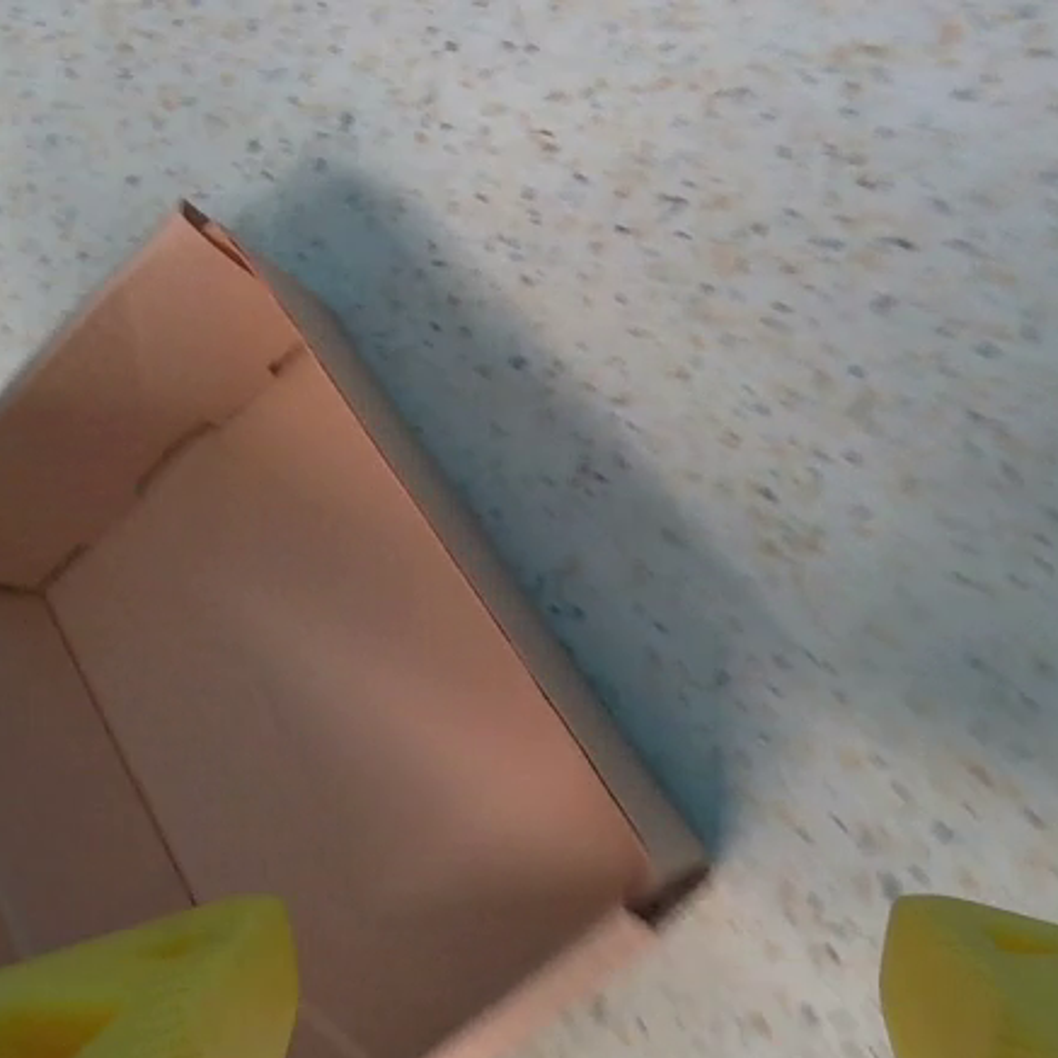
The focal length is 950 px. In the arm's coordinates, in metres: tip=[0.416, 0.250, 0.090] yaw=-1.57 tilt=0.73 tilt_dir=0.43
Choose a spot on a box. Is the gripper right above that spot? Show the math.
Box: pixel (185, 642)
Spot straight below the gripper: (741, 867)
Error right in the image ≈ -0.125 m
Error up in the image ≈ 0.046 m
Image right, in the arm's axes = (cos(yaw), sin(yaw)) = (cos(-1.57), sin(-1.57)) = (0.001, -1.000)
Image up, in the arm's axes = (-sin(yaw), cos(yaw)) = (1.000, 0.001)
Move = error right · image right + error up · image up = -0.125 · (0.001, -1.000) + 0.046 · (1.000, 0.001) = (0.046, 0.125) m
Goal = tip + move = (0.416, 0.250) + (0.046, 0.125) = (0.462, 0.375) m
Distance to move = √(0.046² + 0.125²) = 0.133 m
Lined up (within 0.02 m)? 0.133 ≥ 0.02, so no
